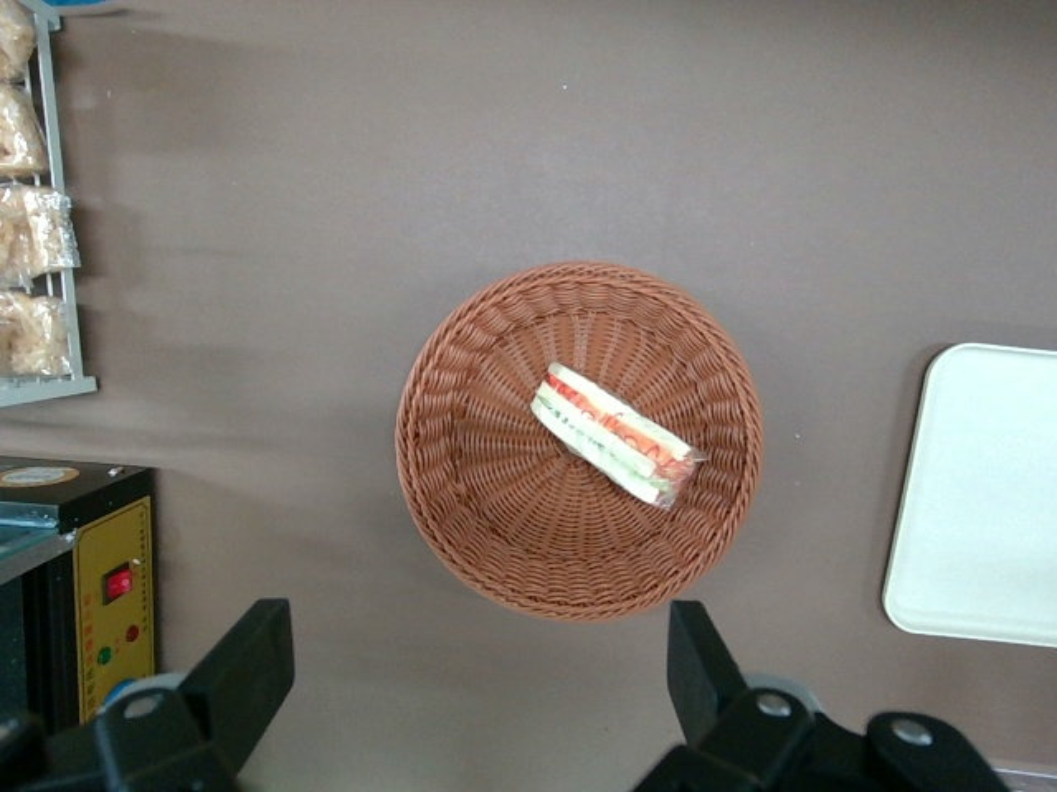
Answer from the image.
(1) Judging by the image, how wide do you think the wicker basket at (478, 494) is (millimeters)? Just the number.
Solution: 295
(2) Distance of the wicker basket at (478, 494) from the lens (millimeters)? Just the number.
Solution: 567
